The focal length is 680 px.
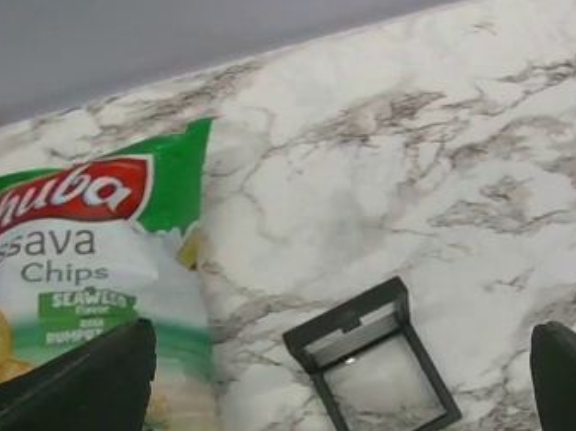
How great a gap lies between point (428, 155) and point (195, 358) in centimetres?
20.9

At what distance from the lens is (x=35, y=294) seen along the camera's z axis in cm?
35.6

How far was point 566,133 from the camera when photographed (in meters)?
0.448

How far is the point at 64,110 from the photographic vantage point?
532 mm

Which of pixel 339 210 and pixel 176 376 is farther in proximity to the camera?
pixel 339 210

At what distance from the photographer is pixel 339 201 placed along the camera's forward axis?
0.458 m

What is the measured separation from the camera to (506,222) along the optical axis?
0.430m

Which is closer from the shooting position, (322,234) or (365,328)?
(365,328)

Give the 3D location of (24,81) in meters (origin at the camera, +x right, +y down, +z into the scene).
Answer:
(-0.186, -0.095, 0.511)

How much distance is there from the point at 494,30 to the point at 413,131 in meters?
0.105

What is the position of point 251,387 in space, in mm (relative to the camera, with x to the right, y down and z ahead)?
(-22, 107, 417)

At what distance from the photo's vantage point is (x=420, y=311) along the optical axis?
41.6 centimetres

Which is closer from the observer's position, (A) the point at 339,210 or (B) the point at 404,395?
(B) the point at 404,395

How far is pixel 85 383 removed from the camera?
0.117 metres

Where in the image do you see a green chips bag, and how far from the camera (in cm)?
(73, 261), 36.8 cm

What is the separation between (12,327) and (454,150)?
0.956 feet

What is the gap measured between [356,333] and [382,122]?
6.46 inches

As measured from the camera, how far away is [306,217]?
0.458m
